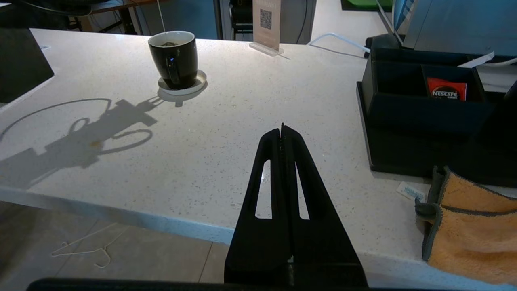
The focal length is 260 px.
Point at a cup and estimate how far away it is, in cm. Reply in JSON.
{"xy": [175, 58], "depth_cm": 48.0}
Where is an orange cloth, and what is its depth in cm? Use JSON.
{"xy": [468, 226], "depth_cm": 26.9}
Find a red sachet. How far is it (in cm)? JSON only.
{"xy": [446, 89], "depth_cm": 43.6}
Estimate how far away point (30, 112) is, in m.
0.477
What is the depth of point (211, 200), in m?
0.336
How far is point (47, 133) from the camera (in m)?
0.433
